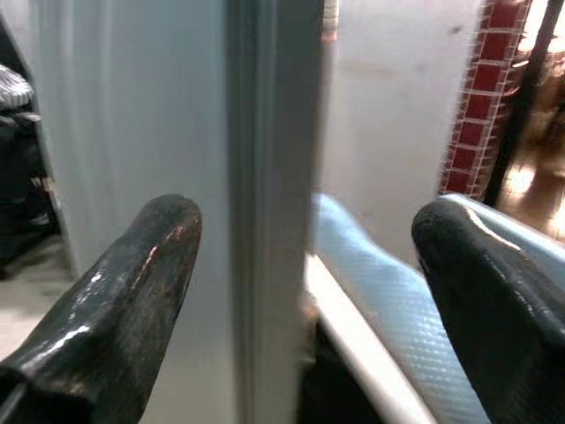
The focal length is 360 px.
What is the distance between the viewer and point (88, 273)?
2.48 inches

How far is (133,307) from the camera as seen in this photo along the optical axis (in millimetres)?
61

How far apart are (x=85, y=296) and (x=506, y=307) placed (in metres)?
0.074

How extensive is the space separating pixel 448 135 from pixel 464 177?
3.54 inches

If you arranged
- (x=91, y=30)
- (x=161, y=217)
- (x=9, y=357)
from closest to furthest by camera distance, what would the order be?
(x=9, y=357), (x=161, y=217), (x=91, y=30)

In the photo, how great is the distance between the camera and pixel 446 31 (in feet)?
2.165

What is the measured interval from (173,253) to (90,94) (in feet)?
0.391

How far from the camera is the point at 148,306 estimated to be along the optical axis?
0.066 metres

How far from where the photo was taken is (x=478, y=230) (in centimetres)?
7.9

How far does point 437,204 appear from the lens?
9.6cm

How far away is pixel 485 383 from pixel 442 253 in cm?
2.8

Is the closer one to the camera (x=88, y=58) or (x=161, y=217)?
(x=161, y=217)

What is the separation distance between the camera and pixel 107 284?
60 mm

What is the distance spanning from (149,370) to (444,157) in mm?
752

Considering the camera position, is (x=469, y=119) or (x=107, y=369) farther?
(x=469, y=119)

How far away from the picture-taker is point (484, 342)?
0.070m

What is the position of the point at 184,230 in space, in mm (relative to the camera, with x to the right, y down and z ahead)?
(-23, 5, 85)

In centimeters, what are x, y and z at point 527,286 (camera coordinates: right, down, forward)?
(4.3, 1.4, 6.2)

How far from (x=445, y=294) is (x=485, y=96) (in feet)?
2.188

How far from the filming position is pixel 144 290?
0.211 feet

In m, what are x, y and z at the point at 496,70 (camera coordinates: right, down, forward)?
(0.368, -0.238, 0.604)

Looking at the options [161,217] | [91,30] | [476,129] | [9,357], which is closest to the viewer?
[9,357]

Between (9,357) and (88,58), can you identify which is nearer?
(9,357)
